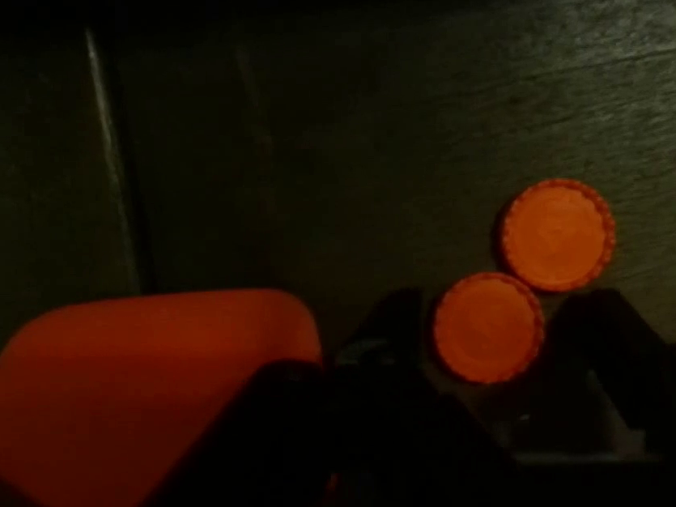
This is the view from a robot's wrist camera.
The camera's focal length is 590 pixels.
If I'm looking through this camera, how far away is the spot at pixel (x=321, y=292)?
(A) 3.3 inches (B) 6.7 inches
B
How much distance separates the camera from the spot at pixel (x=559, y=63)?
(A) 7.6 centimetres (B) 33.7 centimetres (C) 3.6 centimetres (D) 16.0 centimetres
D
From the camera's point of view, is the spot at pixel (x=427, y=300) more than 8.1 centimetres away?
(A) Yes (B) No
A
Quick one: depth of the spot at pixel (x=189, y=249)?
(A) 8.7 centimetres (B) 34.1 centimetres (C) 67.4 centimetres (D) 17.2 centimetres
D
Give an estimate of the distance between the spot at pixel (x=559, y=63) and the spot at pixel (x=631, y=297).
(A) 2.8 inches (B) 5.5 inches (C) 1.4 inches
A
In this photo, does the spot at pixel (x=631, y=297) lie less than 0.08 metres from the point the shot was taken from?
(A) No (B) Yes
A
